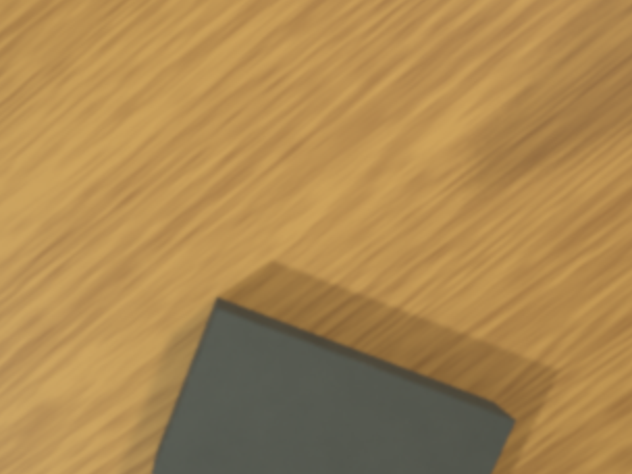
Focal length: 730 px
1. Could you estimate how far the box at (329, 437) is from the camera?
~11.0 inches
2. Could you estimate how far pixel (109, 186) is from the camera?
~11.1 inches
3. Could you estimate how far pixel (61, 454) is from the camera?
~11.4 inches
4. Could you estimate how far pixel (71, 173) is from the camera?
~11.0 inches
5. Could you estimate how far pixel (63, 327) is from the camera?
~11.2 inches
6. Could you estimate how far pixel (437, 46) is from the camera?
~11.6 inches
